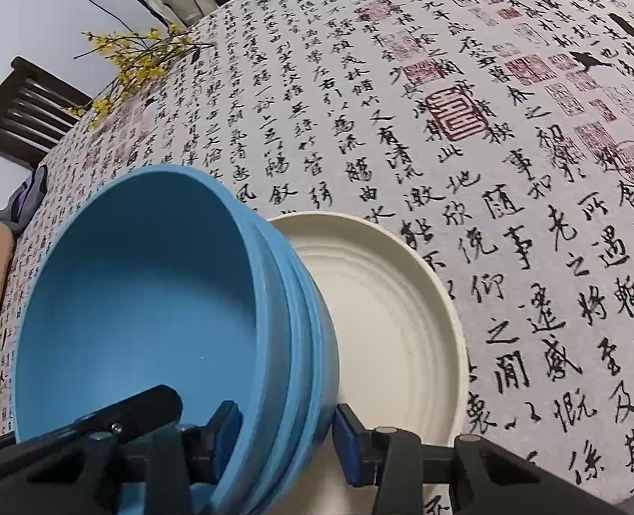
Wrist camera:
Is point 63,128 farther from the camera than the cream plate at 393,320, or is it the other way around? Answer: Point 63,128
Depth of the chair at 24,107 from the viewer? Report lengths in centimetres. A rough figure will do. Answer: About 89 cm
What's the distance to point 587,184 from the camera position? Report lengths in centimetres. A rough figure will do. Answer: About 21 cm
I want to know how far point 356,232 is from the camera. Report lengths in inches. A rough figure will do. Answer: About 9 in
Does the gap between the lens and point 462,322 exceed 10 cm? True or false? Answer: True
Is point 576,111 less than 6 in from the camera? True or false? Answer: False
